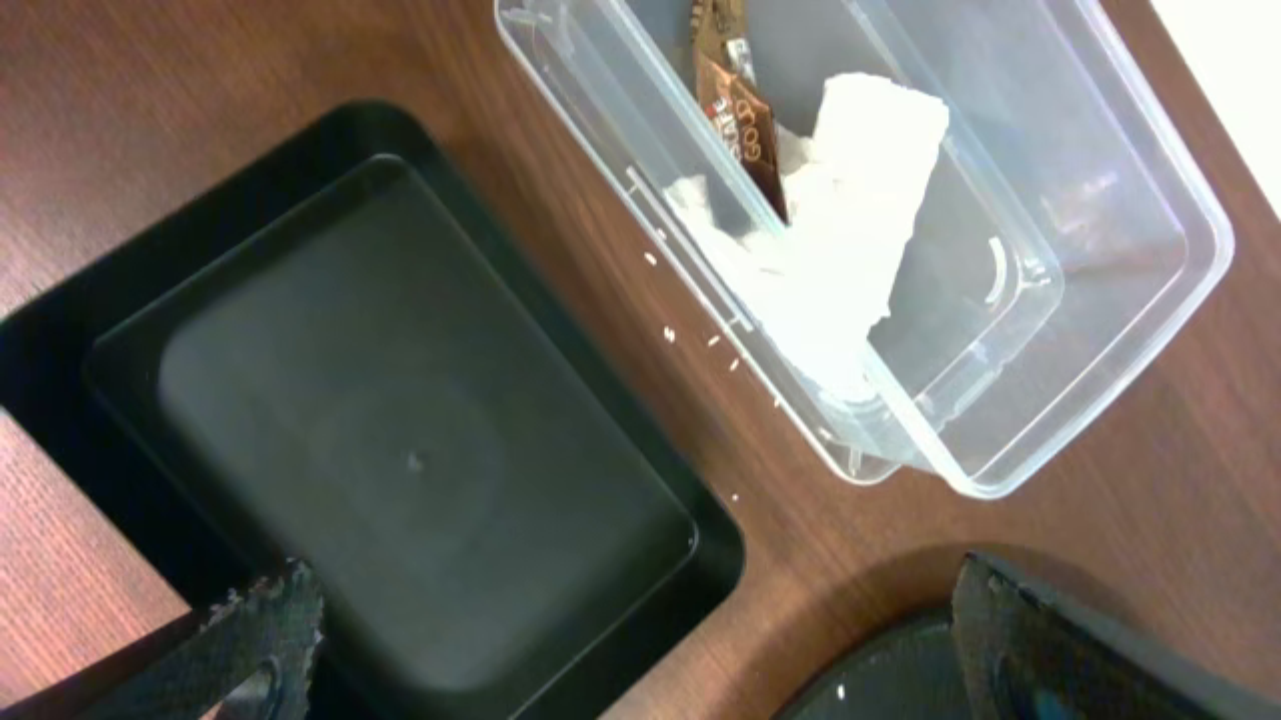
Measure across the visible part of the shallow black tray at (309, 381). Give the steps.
True size ≈ 19.4 cm
Opposite edges: (193, 603), (561, 311)
Size in pixels = √((561 − 193)² + (603 − 311)²) = 470 px
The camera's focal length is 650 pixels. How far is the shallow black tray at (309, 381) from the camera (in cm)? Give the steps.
Distance = focal length × true size / size in pixels = 650 × 19.4 / 470 = 26.8 cm
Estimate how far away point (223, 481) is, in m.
0.288
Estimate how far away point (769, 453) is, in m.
0.348
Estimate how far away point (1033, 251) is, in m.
0.382
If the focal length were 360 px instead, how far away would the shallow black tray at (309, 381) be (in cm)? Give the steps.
Distance = focal length × true size / size in pixels = 360 × 19.4 / 470 = 14.9 cm
